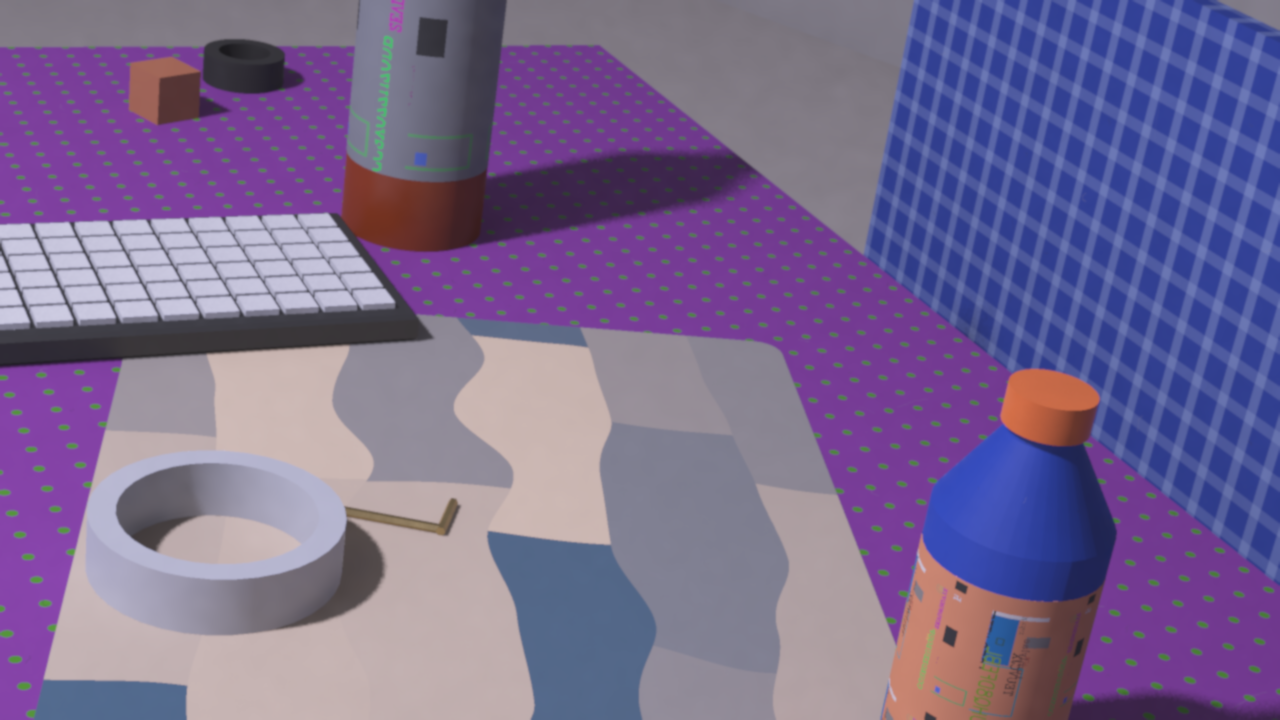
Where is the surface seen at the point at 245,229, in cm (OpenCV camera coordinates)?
(-20.0, -6.6, 107.0)

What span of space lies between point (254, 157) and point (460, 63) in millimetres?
187

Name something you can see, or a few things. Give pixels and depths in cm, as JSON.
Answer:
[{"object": "bottle", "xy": [1008, 567], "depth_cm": 68.8}]

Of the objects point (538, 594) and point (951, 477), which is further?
point (538, 594)

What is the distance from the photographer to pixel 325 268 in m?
1.04

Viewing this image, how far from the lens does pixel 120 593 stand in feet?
2.53

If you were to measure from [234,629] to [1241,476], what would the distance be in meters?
0.76

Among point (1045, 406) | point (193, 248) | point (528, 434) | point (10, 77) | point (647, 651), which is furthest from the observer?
point (10, 77)

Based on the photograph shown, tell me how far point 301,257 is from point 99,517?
0.28m

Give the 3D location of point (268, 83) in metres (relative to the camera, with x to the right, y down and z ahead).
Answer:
(-0.230, -0.171, 1.308)

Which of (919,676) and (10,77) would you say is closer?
(919,676)

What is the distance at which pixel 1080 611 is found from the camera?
0.70 meters

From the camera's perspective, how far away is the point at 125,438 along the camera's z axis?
2.930 ft

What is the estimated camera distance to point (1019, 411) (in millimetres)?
688

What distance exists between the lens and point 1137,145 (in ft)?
4.55

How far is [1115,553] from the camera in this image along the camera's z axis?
923 millimetres

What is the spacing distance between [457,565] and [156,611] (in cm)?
12.5

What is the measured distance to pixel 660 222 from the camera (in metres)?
1.21
